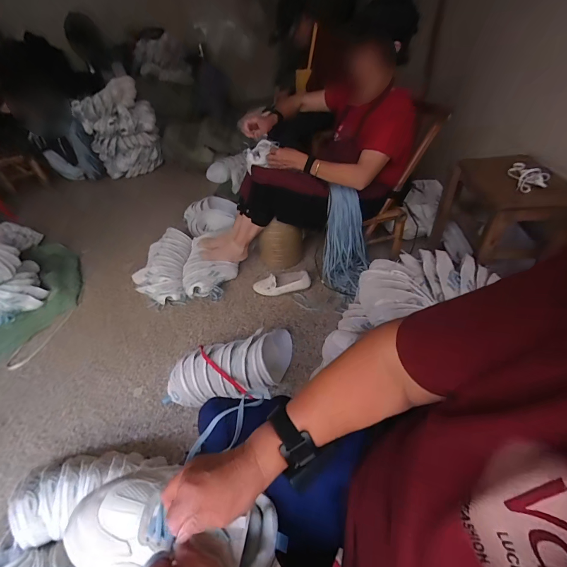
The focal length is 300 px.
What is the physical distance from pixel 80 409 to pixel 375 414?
39.68 inches

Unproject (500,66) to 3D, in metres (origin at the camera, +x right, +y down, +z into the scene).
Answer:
(0.490, -0.490, 0.687)

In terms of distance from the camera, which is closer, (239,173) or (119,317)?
(119,317)

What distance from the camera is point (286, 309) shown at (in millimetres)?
1206

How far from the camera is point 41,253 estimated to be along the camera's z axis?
161.6cm

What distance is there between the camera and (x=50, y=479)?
2.240 feet

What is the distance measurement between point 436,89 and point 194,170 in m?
1.78

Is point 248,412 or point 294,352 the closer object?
point 248,412

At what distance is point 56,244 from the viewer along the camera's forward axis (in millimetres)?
1670

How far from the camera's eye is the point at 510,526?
0.19 m

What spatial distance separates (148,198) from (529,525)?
204.1 cm

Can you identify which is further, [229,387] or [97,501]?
[229,387]

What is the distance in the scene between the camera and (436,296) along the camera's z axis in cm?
85.5

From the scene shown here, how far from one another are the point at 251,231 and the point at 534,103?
3.126ft

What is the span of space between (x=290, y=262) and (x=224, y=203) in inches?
25.07

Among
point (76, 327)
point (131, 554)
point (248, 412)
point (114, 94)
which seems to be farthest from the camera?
point (114, 94)

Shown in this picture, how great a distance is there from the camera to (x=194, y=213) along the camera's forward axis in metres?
1.59

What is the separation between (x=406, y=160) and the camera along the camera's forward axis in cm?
109.2

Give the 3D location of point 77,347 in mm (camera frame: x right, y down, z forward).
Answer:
(-777, 242, 1144)

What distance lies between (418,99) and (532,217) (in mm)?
497

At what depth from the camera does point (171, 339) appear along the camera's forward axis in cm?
114.8

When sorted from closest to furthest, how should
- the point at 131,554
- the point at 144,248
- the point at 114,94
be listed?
the point at 131,554 → the point at 144,248 → the point at 114,94

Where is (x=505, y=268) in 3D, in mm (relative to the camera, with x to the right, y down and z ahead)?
(755, -51, 1035)
